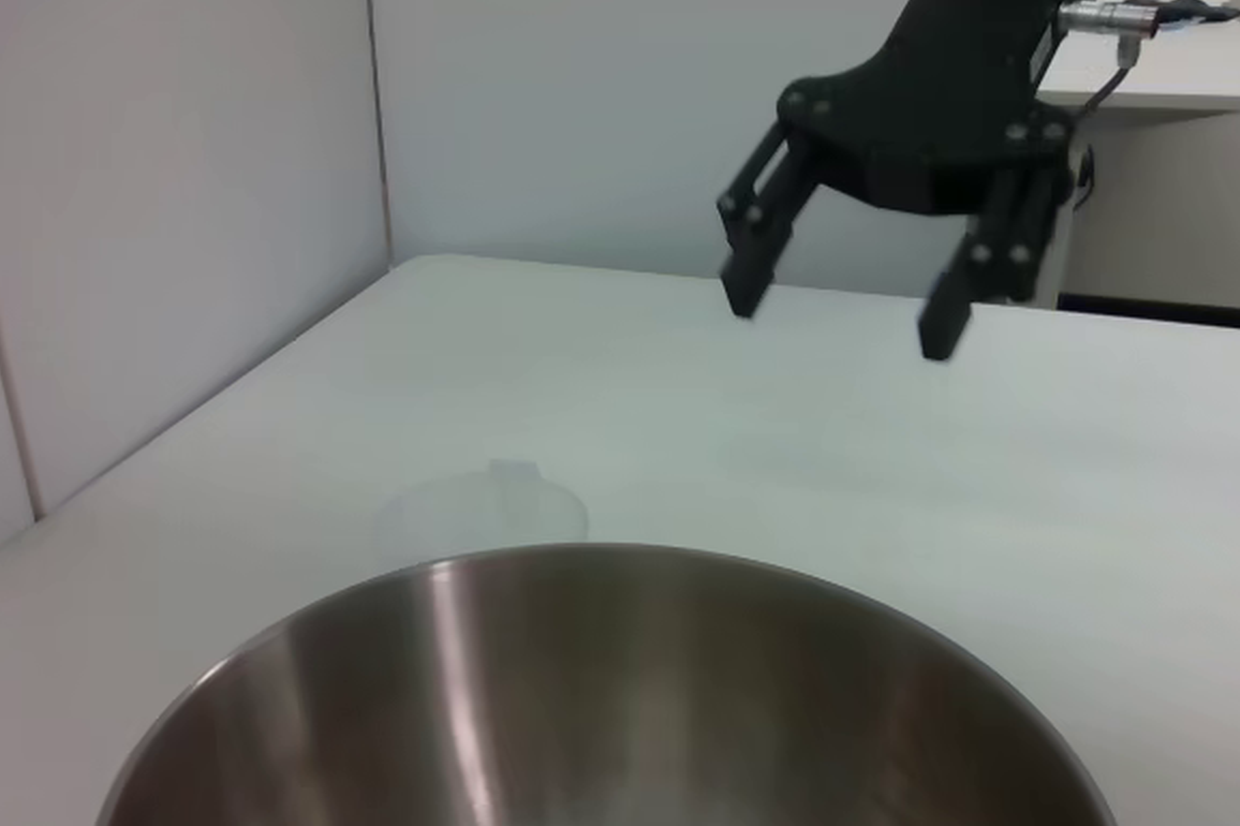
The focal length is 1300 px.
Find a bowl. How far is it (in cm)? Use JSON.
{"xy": [614, 672], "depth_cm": 39.6}
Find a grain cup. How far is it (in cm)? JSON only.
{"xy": [490, 511], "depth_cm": 58.3}
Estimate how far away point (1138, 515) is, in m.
0.568
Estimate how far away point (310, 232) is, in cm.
78.8
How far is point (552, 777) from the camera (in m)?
0.396
